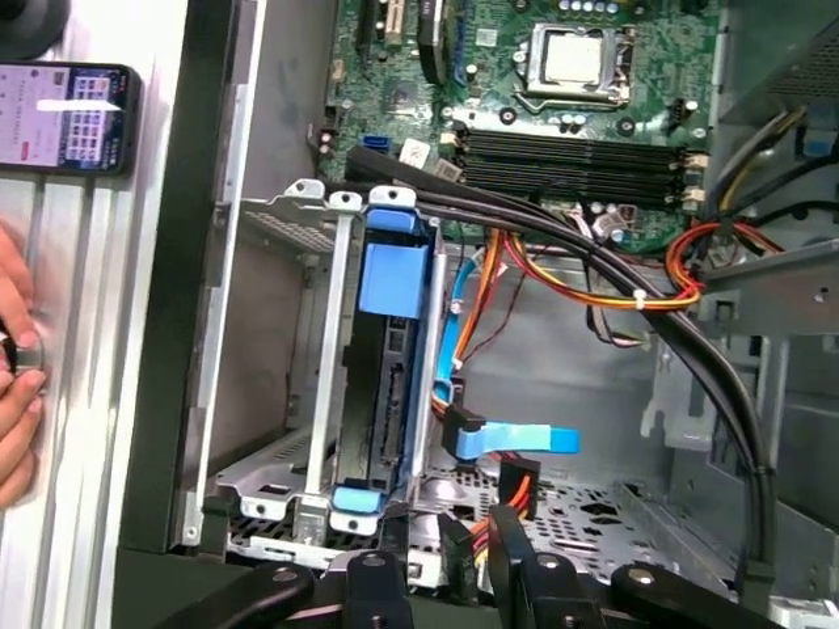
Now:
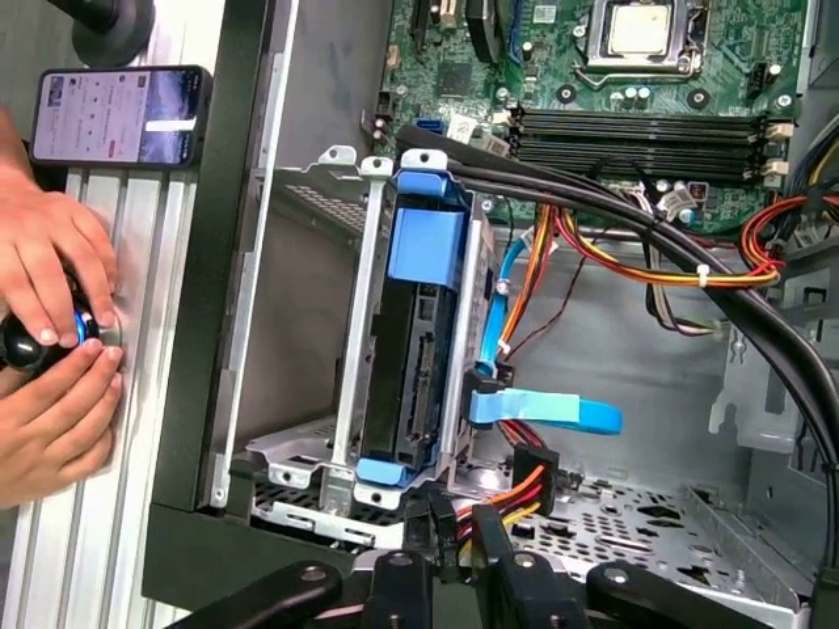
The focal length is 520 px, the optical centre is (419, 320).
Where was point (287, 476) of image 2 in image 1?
[261, 509]
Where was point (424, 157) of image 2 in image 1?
[392, 194]
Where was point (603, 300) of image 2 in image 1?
[543, 312]
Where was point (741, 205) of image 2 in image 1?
[663, 226]
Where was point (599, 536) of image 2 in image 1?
[553, 540]
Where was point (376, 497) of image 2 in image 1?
[353, 524]
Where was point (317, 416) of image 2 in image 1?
[273, 436]
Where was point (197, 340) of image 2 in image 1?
[164, 378]
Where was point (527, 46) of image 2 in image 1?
[471, 69]
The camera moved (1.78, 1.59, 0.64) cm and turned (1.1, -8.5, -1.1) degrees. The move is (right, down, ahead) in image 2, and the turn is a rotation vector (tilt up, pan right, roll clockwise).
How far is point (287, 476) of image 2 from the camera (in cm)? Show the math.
Same point in image 1: (261, 509)
Lens distortion: small
With the camera's turn undone = (261, 509) rotated by (-1.1, 8.5, 1.1) degrees = (338, 512)
Shift in x = 338 − 287 = 51 px
Pixels from centre = 338 − 419 = -81 px
Depth = (focal length × move right − pixels from centre × move ahead) ÷ shift = (520 × 1.78 − (-81) × 0.64) ÷ 51 = (925.6 − (-51.84)) ÷ 51 = 977.44 ÷ 51 = 19.2 cm
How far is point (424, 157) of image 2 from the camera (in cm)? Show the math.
Same point in image 1: (392, 194)
Lens distortion: small
With the camera's turn undone = (392, 194) rotated by (-1.1, 8.5, 1.1) degrees = (472, 204)
Shift in x = 472 − 424 = 48 px
Pixels from centre = 472 − 419 = 53 px
Depth = (focal length × move right − pixels from centre × move ahead) ÷ shift = (520 × 1.78 − 53 × 0.64) ÷ 48 = (925.6 − 33.92) ÷ 48 = 891.68 ÷ 48 = 18.6 cm
